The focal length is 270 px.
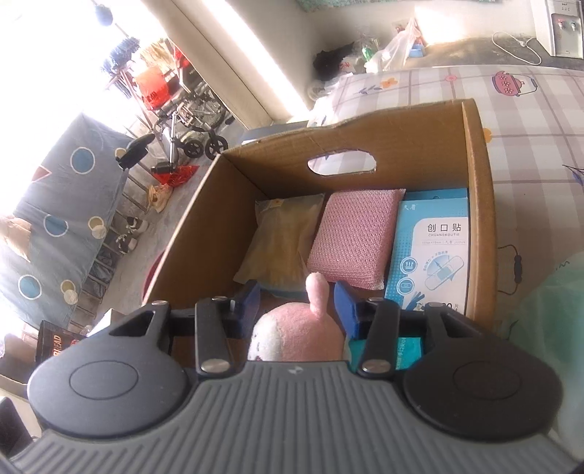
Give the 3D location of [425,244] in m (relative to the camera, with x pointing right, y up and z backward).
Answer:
(0.118, -0.020, -0.230)

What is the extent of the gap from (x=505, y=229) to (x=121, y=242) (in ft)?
8.175

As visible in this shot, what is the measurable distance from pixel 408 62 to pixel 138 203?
7.646 feet

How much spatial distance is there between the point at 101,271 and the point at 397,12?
298.7 cm

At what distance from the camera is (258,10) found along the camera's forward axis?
1165 mm

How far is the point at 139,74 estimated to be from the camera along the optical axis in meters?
1.651

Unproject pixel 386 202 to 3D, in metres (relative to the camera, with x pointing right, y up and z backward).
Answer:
(0.092, 0.021, -0.267)

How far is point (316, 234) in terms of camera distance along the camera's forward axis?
301 mm

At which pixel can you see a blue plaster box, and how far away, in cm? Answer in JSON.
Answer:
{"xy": [434, 247], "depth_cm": 22.4}

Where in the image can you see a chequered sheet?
[529, 145]

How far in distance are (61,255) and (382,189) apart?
241.8cm

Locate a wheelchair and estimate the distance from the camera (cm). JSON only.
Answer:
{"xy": [190, 121], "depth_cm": 159.6}

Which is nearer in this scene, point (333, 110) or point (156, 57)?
point (333, 110)

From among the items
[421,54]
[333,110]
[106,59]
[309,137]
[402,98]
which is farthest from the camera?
[106,59]

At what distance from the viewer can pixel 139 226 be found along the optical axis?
2043mm

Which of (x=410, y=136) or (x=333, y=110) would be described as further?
(x=333, y=110)

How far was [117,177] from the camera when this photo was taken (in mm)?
1953

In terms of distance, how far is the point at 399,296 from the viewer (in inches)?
8.59

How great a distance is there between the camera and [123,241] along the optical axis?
2022 mm

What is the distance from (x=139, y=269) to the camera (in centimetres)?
178.1
